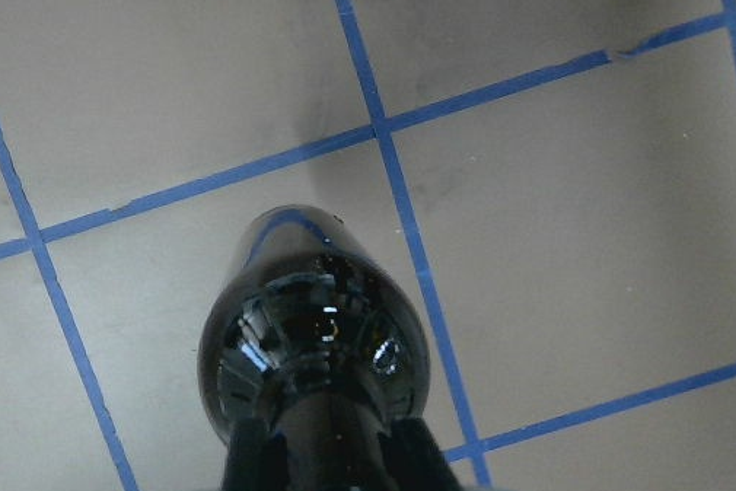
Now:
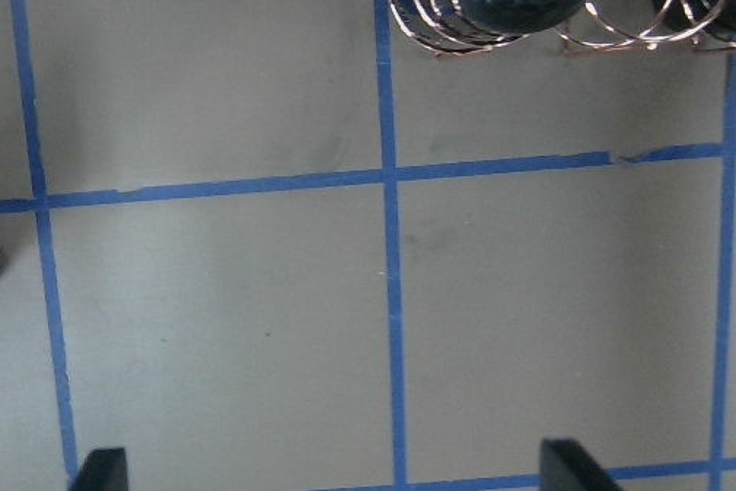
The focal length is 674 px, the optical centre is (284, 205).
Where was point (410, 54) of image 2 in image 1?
out of view
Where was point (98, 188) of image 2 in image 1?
[89, 211]
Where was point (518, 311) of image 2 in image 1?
[548, 236]
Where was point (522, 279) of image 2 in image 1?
[545, 202]
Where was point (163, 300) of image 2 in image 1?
[183, 310]
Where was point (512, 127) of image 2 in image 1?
[496, 48]
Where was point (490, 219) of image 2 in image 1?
[496, 148]
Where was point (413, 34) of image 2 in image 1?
out of view
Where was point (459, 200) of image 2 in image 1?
[460, 136]
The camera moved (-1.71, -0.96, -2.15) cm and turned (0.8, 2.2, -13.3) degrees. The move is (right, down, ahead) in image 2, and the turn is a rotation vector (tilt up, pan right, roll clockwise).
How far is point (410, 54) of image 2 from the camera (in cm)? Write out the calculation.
Match in image 1: out of view, so can't triangulate
Depth by eye ≈ 45.7 cm
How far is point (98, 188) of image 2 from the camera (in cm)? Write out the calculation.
Match in image 1: (89, 211)
Lens distortion: small
Corrected for the turn = (89, 211) rotated by (-0.8, -2.2, 13.3) degrees = (64, 172)
Parallax in x = 64 - 98 = -34 px
Pixels from centre = 64 - 284 = -220 px
Depth = (focal length × move right - pixels from centre × move ahead) / parallax = (674 × (-1.71) - (-220) × (-2.15)) / (-34) = (-1152.54 - 473) / (-34) = -1625.54 / (-34) = 47.8 cm
